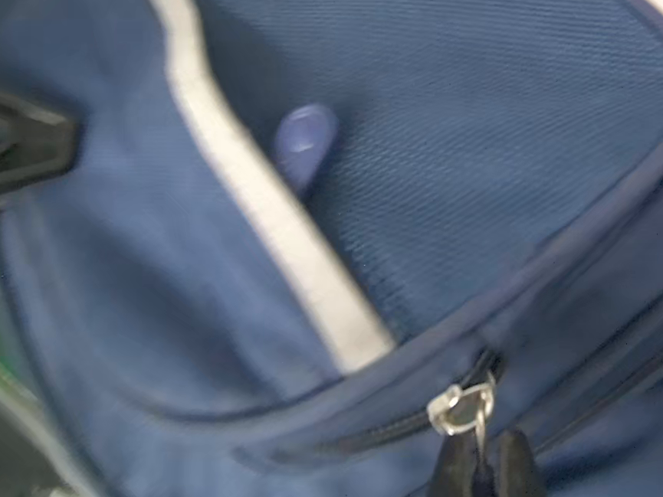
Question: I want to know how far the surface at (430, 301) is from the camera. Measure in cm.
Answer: 10.8 cm.

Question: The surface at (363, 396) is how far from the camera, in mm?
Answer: 110 mm.

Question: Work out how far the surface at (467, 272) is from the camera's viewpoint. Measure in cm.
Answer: 10.7 cm.

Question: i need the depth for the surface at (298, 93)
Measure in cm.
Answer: 14.0 cm.

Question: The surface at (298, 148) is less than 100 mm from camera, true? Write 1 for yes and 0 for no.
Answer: 0

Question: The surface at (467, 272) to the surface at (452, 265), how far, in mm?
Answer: 4 mm.

